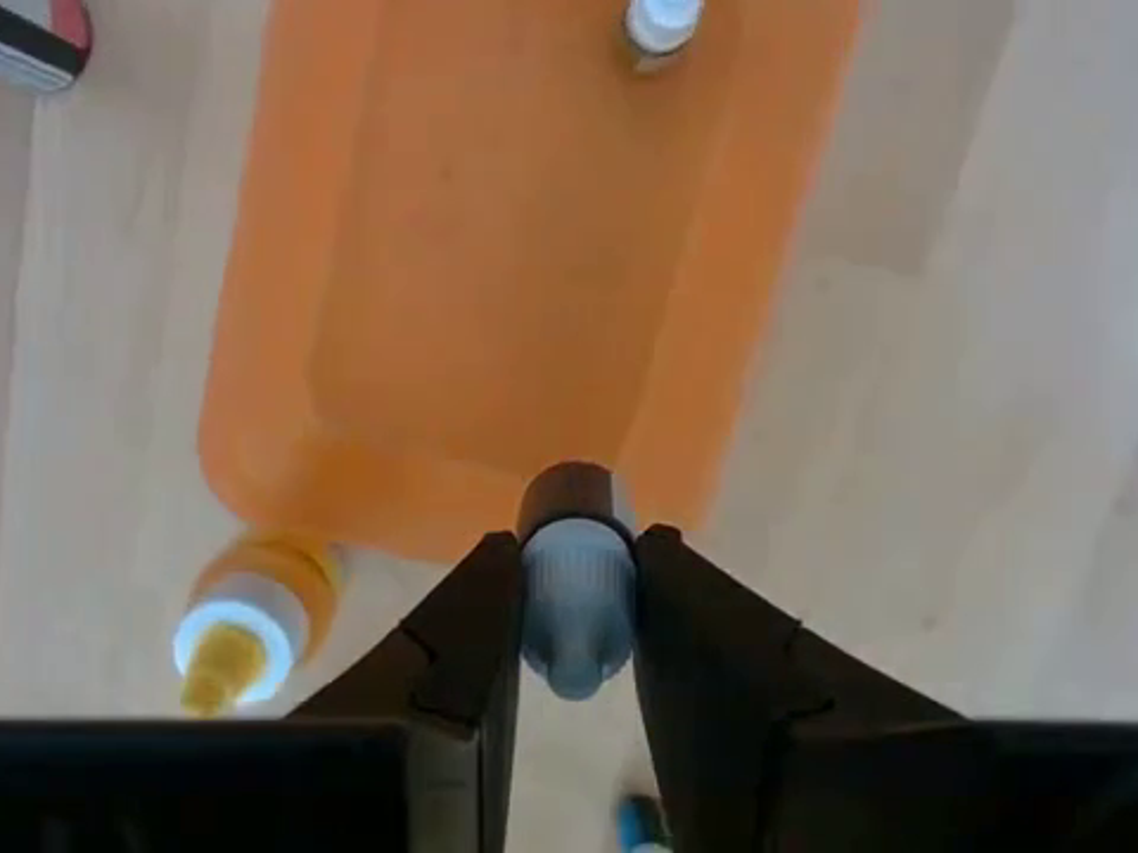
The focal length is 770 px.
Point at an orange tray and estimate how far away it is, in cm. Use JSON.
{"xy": [527, 261], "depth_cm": 23.9}
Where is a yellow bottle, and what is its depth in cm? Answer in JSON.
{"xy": [238, 638], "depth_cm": 16.5}
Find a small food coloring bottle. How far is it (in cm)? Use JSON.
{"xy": [572, 603], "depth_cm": 9.2}
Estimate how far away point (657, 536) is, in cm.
10.1
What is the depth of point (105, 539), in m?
0.26
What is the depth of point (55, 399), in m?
0.25
